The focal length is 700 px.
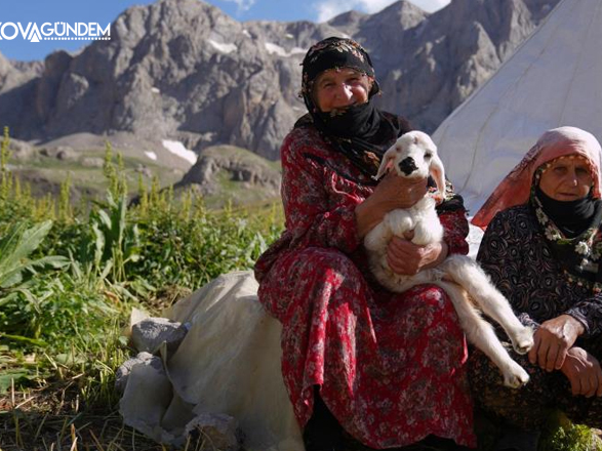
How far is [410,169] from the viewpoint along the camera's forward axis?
7.36ft

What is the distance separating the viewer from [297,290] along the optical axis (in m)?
2.32

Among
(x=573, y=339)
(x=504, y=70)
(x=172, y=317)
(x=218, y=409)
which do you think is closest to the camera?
(x=573, y=339)

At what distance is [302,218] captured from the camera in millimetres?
2539

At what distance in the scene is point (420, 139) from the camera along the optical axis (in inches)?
92.8

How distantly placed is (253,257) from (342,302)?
3.01 m

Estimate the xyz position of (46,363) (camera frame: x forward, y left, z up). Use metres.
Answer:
(3.25, 1.15, -0.62)

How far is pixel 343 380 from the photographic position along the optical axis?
7.15ft

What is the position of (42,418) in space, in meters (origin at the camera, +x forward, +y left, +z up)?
(2.76, 0.99, -0.74)

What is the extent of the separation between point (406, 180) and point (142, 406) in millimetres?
1389

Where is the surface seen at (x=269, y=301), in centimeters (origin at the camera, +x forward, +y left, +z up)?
(256, 11, -28)

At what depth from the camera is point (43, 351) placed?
335 cm

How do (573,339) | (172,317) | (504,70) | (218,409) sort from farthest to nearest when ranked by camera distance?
(504,70), (172,317), (218,409), (573,339)

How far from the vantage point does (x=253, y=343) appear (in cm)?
275

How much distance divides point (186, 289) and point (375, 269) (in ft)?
7.99

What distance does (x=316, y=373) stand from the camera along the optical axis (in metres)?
2.14

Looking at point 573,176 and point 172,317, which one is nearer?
point 573,176

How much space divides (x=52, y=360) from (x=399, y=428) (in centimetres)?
177

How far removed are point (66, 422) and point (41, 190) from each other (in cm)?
6902

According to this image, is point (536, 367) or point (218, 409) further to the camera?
point (218, 409)

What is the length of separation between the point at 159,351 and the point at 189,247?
166 centimetres

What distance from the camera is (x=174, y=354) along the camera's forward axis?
3.20 m

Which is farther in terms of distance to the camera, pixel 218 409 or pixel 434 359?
pixel 218 409
